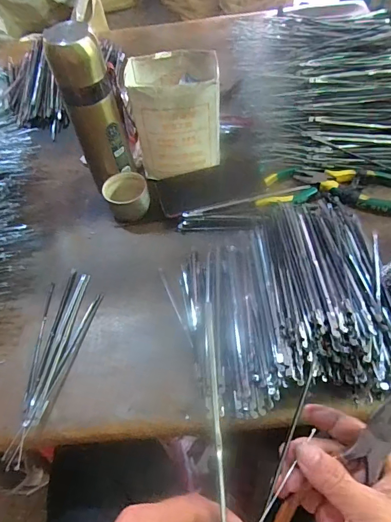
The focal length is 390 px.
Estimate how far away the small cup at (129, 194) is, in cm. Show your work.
Opposite edges: (125, 171), (125, 222)
Actual size ≈ 7.6 cm
Size in pixels = 222 − 171 = 51 px
Distance = focal length × actual size / size in pixels = 390 × 7.6 / 51 = 58.1 cm
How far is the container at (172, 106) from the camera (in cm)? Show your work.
Opposite edges: (170, 51), (170, 177)
Actual size ≈ 18.5 cm
Size in pixels = 177 − 51 = 126 px
Distance = focal length × actual size / size in pixels = 390 × 18.5 / 126 = 57.3 cm
